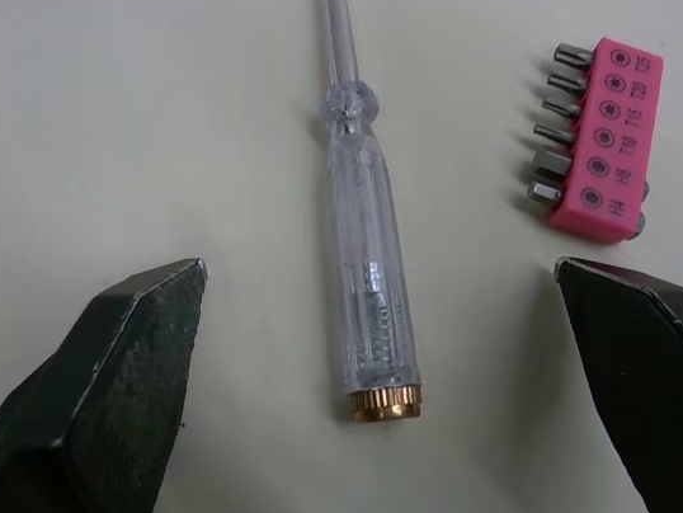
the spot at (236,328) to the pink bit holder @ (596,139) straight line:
9.0 centimetres
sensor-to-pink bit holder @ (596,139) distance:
11.0 centimetres
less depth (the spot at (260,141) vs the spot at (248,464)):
the spot at (248,464)
